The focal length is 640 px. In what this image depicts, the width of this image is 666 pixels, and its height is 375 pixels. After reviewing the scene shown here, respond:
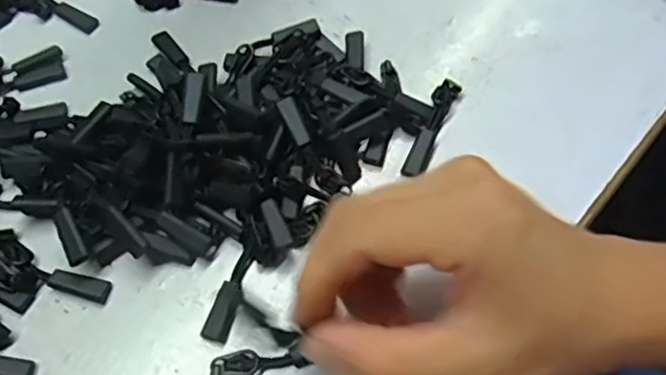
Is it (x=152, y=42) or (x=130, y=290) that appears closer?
(x=130, y=290)

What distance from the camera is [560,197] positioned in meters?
0.283

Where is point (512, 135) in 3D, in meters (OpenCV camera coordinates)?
(0.083, -0.024, 0.297)

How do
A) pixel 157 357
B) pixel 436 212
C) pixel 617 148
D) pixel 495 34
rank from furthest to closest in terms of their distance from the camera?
pixel 495 34 → pixel 617 148 → pixel 157 357 → pixel 436 212

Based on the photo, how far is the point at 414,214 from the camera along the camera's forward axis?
0.609ft

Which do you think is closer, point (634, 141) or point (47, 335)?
point (47, 335)

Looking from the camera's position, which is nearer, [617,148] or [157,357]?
[157,357]

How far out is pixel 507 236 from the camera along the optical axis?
0.577 ft

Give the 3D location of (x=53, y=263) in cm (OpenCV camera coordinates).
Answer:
(-11.4, 3.1, 25.8)

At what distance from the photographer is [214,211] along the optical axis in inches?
10.36

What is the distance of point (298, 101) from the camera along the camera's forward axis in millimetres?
282

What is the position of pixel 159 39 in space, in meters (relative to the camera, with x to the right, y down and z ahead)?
(-0.087, -0.074, 0.317)

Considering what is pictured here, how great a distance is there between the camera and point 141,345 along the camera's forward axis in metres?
0.245

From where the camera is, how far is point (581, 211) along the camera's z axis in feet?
0.916

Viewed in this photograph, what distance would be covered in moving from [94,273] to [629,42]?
278mm

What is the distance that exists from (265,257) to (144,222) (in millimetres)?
52

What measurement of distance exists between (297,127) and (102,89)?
100 mm

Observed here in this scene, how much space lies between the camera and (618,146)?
0.295 m

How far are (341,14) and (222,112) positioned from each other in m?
0.096

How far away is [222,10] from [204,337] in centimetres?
17.2

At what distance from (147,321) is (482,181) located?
14.3cm

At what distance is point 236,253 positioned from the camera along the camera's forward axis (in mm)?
264

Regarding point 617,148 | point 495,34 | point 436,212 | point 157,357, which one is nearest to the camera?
point 436,212
